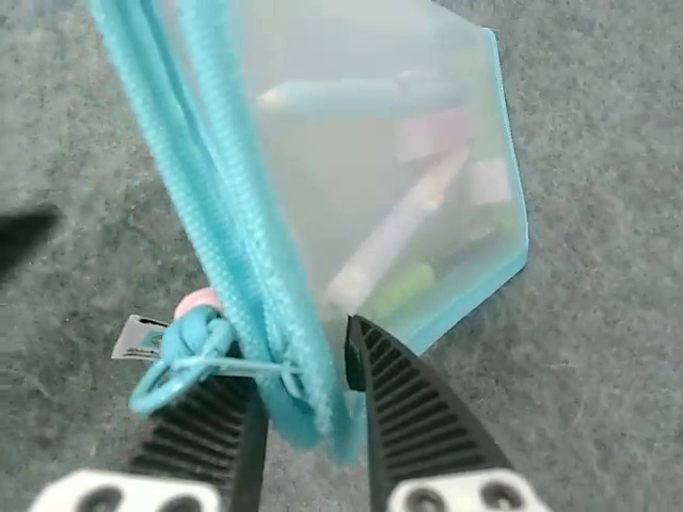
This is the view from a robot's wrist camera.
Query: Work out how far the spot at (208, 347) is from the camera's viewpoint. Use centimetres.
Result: Roughly 9.2 centimetres from the viewpoint.
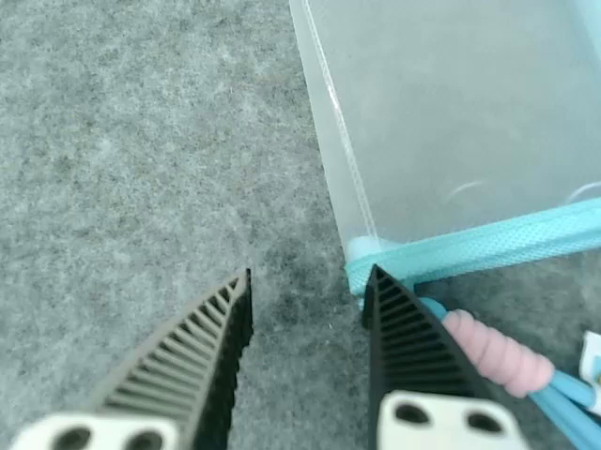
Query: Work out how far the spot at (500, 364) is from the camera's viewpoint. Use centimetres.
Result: Roughly 11.9 centimetres from the viewpoint.
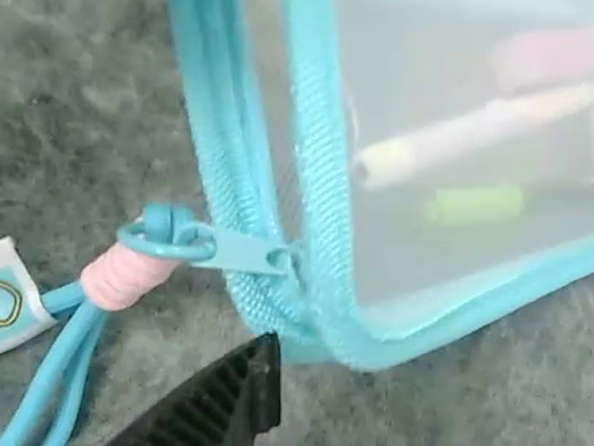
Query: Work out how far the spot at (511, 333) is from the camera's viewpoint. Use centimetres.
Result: Roughly 22.2 centimetres from the viewpoint.
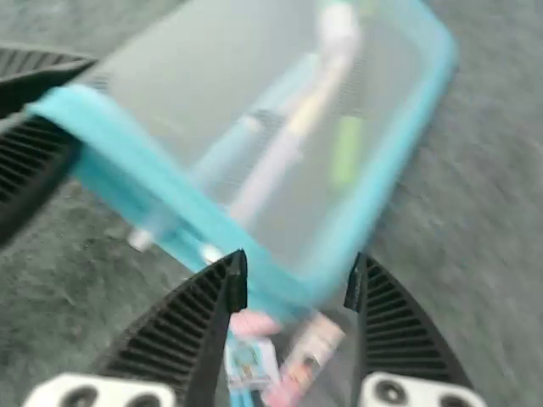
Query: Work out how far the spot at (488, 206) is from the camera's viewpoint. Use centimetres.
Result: Roughly 24.8 centimetres from the viewpoint.
